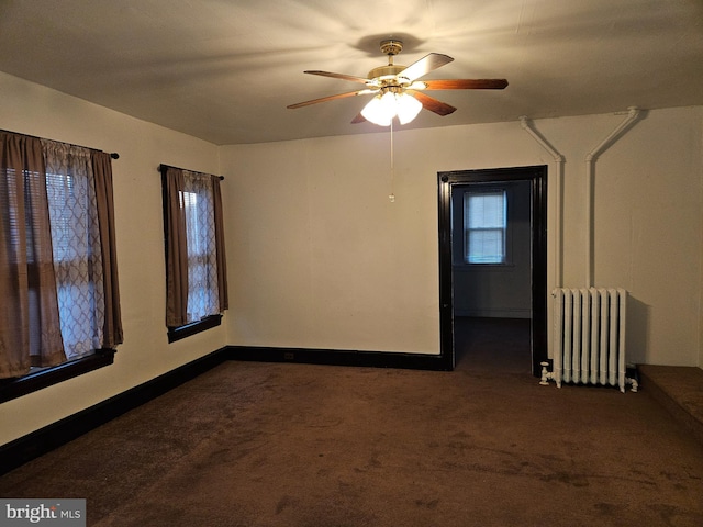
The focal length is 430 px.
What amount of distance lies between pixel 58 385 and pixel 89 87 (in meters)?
2.08

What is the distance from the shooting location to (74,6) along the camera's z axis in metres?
1.87

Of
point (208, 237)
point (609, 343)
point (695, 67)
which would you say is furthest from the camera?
point (208, 237)

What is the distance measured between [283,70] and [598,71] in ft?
6.75

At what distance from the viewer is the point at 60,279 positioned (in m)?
2.95

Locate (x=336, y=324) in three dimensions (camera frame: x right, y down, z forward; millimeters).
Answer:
(-165, 679, 4734)

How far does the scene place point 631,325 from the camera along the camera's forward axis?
13.0 feet

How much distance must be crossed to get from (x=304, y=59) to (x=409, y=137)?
6.72ft

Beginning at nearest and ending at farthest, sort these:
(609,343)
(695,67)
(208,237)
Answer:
(695,67), (609,343), (208,237)

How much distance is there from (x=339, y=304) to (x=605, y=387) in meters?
2.66

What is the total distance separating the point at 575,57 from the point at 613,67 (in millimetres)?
375

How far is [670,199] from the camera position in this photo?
380 cm

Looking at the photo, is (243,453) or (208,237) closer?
(243,453)

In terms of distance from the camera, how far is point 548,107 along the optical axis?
143 inches

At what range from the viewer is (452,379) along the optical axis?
13.7 feet

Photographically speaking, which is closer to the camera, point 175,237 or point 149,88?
point 149,88

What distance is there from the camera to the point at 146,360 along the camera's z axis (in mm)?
3799

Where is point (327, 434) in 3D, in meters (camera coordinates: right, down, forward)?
(-0.17, 1.23, 3.07)

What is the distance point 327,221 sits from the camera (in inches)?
184

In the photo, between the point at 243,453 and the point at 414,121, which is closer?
the point at 243,453

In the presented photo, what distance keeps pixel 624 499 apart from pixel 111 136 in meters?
4.26

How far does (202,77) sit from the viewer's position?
9.04 feet

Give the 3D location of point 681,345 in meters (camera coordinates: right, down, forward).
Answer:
(2.99, 0.74, 3.85)
